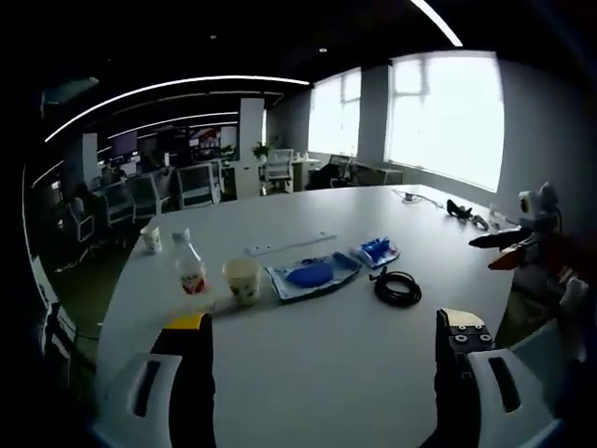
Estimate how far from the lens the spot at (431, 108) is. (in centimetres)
187.1
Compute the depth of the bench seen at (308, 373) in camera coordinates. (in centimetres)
23.8
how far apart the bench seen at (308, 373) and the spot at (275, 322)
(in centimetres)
11.9
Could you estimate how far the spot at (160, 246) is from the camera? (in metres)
0.509
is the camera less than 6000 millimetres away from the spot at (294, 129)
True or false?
true
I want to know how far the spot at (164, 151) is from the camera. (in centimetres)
223.6
